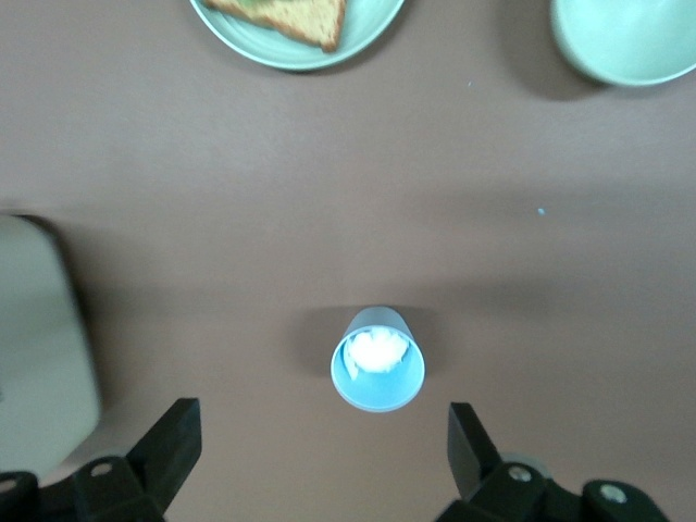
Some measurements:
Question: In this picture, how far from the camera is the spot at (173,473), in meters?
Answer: roughly 0.128m

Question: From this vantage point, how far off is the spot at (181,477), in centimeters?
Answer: roughly 13.5cm

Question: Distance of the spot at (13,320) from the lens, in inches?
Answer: roughly 13.8in

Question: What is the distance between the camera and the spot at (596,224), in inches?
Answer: roughly 15.4in

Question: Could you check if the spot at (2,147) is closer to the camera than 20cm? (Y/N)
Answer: N

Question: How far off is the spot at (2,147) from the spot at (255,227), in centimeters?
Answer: roughly 25.4cm

